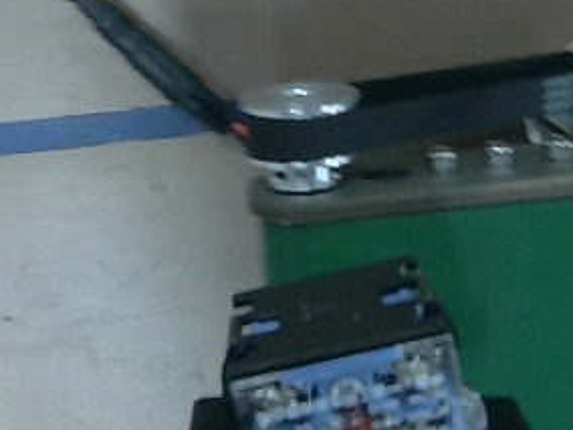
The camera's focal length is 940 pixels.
### How far would I have to move to get from the point at <174, 390> to the point at <402, 370> in a straight line (meters)? Leave out the unit.
0.177

### How far does the point at <388, 126> lie from the point of view of this shot (meters)? Leave out the unit.
0.215

### The point at <402, 370> or the point at <237, 55>: which one is farther away from the camera?
point at <237, 55>

### Estimate the depth separation of the point at <561, 43> relative to the point at <261, 99>. [meters] Leave out the unit.
0.063

